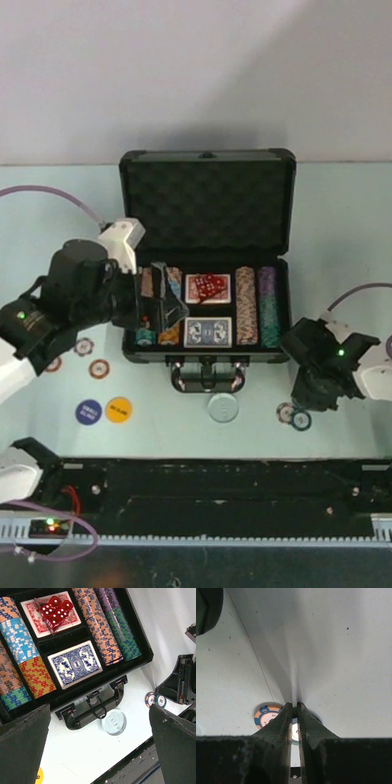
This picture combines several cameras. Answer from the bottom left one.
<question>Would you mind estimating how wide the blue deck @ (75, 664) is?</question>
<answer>89 millimeters.</answer>
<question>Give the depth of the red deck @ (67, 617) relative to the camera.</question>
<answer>330 millimeters.</answer>
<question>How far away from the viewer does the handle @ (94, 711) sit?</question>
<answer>344 millimeters.</answer>
